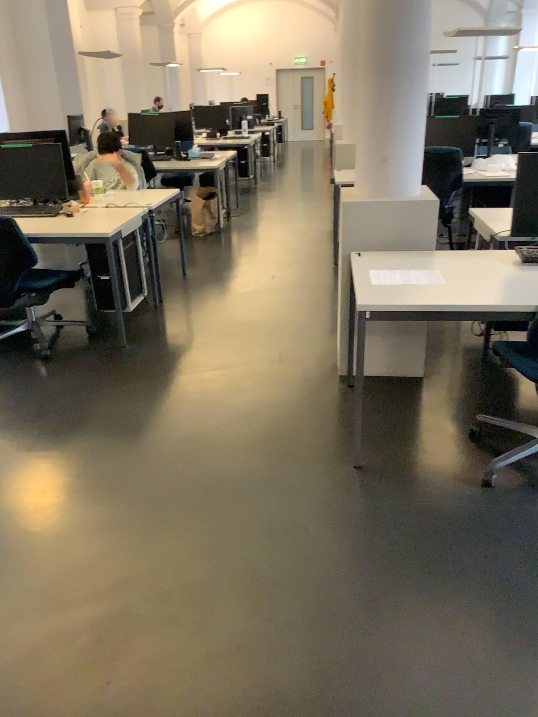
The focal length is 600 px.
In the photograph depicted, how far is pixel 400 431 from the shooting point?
2801 mm

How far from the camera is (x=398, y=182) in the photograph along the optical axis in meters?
3.02

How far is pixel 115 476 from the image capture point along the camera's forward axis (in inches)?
99.4

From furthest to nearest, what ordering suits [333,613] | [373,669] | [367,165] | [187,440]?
[367,165]
[187,440]
[333,613]
[373,669]

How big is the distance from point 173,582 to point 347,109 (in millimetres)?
2349

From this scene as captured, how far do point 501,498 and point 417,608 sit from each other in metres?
0.67

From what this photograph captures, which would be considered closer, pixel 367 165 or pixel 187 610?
pixel 187 610

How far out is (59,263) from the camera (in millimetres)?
3758

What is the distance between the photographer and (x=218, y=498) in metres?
2.37

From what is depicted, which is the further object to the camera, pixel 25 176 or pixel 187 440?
pixel 25 176

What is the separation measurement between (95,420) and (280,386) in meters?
0.98

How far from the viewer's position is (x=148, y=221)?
4.55 meters

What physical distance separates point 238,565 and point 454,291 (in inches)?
51.3

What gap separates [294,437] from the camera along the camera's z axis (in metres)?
2.78

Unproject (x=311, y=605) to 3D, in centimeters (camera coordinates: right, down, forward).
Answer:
(13, 79, 186)

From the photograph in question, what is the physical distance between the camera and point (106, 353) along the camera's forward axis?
12.3 feet

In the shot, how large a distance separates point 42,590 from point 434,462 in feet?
5.24

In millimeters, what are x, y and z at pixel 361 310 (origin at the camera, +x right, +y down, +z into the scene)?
(358, -152, 2287)

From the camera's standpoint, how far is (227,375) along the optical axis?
3.39 meters

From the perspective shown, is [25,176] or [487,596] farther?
[25,176]

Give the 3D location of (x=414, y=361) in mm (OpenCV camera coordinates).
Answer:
(836, 61, 3408)

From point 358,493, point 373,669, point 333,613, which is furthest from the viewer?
point 358,493

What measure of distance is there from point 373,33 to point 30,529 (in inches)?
102
